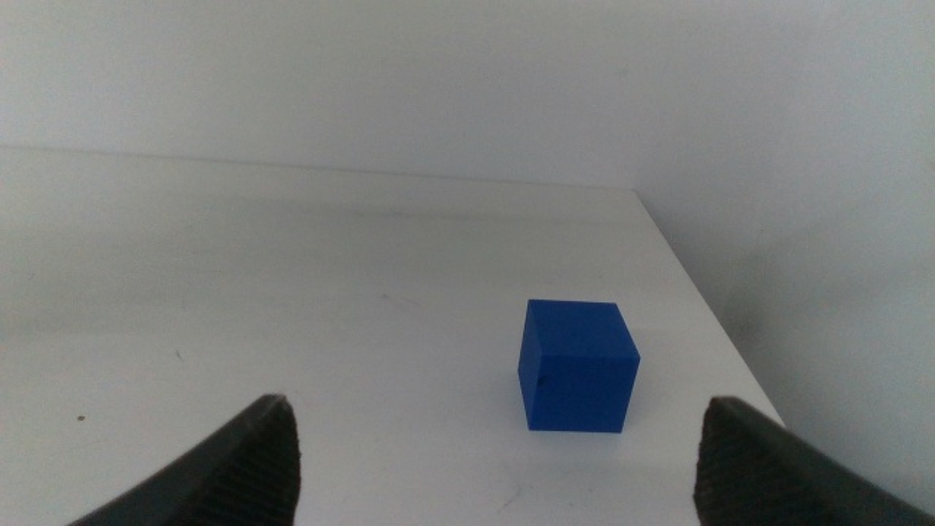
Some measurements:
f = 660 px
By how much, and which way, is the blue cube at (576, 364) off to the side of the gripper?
4.8 cm right
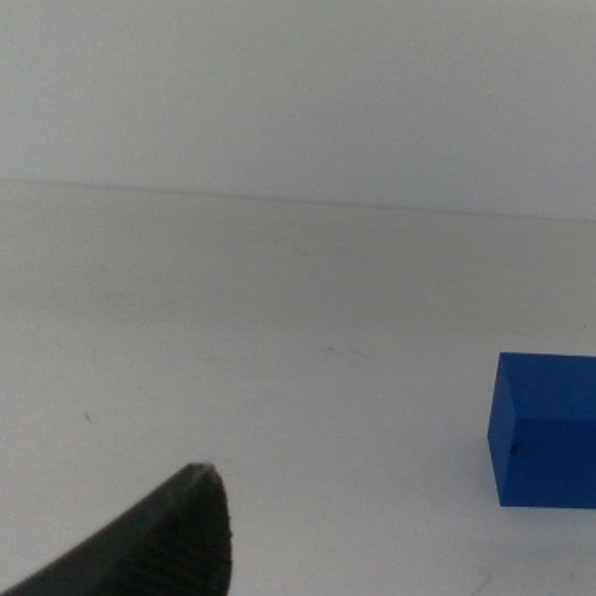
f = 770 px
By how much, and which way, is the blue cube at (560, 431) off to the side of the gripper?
5.0 cm right
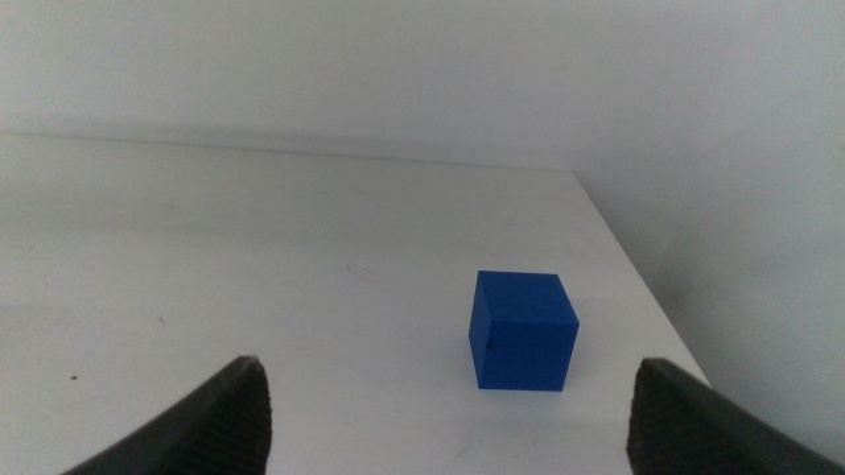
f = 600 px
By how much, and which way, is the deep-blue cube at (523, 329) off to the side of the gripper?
4.9 cm right
